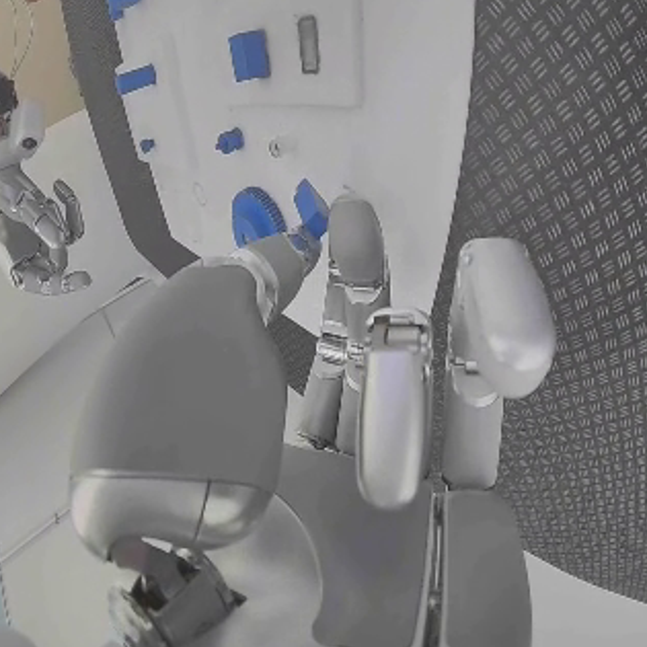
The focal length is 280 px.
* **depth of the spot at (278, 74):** 12.8 centimeters.
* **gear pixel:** (255, 218)
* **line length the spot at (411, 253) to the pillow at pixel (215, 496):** Pillow not found.
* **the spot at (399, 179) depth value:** 13.1 centimeters.
